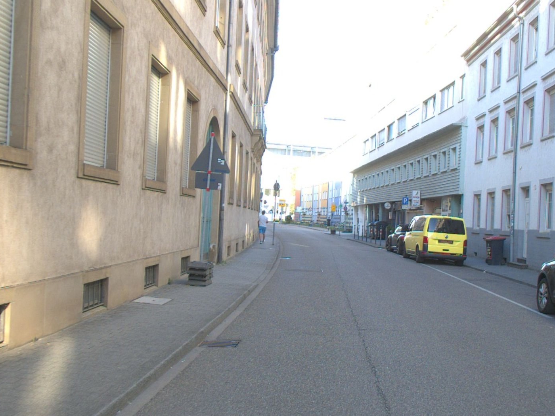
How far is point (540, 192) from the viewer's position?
22.1m

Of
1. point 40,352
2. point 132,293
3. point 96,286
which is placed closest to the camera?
point 40,352

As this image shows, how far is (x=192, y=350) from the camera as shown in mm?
7575

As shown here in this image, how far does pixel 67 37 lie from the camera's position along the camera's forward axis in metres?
7.58

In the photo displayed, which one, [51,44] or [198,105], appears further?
[198,105]

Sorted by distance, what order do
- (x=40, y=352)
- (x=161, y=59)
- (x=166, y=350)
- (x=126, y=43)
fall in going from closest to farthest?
(x=40, y=352), (x=166, y=350), (x=126, y=43), (x=161, y=59)

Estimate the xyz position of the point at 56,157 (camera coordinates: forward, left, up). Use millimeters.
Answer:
(7407, 2522, 544)

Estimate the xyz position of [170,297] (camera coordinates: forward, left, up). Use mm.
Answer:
(10997, 1825, -1464)

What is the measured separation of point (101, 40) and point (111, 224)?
8.24ft

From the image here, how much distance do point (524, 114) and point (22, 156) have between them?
2159 centimetres

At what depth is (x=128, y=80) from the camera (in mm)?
9910

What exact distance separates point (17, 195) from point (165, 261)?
6149 millimetres

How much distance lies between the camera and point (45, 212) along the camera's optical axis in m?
7.24

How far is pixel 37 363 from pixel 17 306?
0.70m

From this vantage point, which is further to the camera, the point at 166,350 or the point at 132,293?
the point at 132,293

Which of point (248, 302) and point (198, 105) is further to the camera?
point (198, 105)

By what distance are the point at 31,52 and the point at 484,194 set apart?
2555 centimetres

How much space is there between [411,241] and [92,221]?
20.9 meters

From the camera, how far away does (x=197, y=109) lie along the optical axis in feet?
50.6

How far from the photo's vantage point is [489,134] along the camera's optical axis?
2885 centimetres

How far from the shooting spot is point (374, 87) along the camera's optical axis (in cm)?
6007

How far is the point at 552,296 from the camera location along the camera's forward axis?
1190 centimetres

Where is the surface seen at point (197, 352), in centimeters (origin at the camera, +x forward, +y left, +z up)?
(747, 93, -161)
